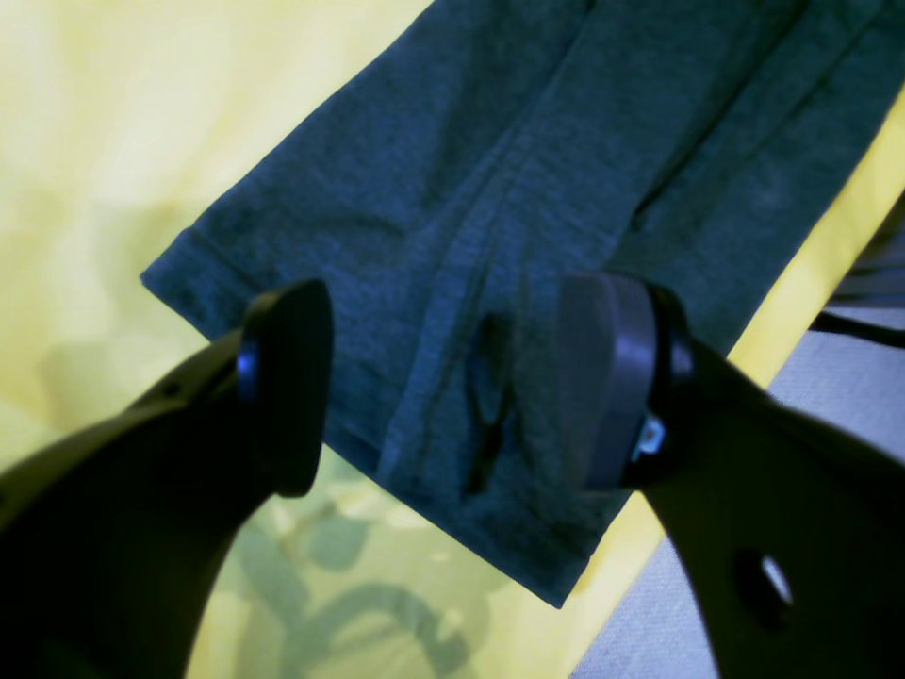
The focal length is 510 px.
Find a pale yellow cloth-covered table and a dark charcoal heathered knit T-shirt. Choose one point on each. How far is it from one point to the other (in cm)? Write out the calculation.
Pale yellow cloth-covered table: at (2, 188), depth ≈ 15.8 cm
Dark charcoal heathered knit T-shirt: at (540, 178), depth ≈ 17.2 cm
Difference in the image plane ≈ 17.0 cm
Depth difference = 17.2 − 15.8 = 1.4 cm
Total distance = √(difference in the image plane² + depth difference²) = √(17.0² + 1.4²) = 17.1 cm
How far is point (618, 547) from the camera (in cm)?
22.0
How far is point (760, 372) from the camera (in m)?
0.23
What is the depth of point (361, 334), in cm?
17.8
